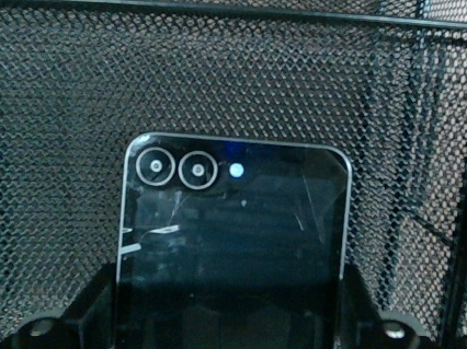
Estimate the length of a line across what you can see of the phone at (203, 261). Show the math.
Actual size ≈ 7.6 cm
Edge pixels: (117, 255), (342, 271)
Apparent size = sqrt((342 - 117)^2 + (271 - 255)^2) = 226 px
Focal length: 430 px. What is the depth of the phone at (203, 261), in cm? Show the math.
Distance = focal length * actual size / apparent size = 430 * 7.6 / 226 = 14.5 cm
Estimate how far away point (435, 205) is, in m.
0.184
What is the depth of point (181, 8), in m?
0.113
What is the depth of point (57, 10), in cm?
12.0
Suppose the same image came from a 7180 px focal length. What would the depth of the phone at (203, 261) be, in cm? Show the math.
Distance = focal length * actual size / apparent size = 7180 * 7.6 / 226 = 241.5 cm
